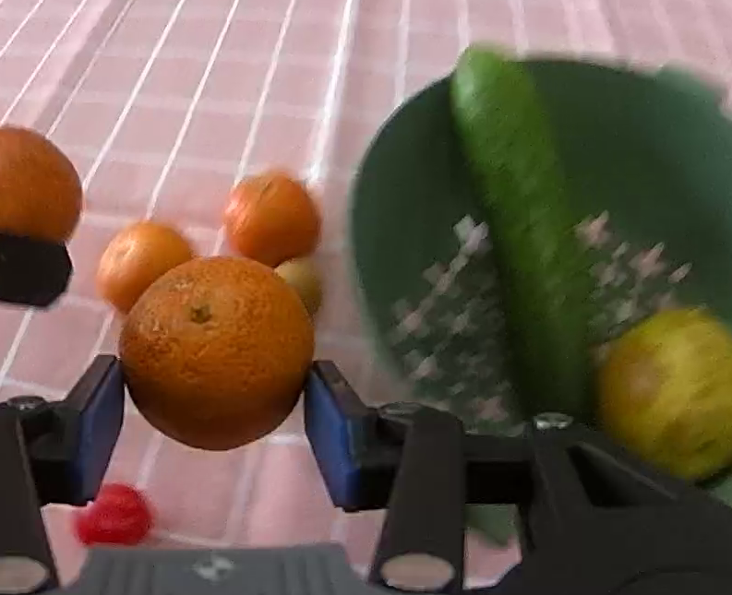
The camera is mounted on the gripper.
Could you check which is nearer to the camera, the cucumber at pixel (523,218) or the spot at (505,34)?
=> cucumber at pixel (523,218)
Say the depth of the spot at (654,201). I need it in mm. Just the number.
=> 305
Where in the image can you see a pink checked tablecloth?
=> (228,5)
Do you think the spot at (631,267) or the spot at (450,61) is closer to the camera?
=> spot at (631,267)
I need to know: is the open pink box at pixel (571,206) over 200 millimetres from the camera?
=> No open pink box in view.
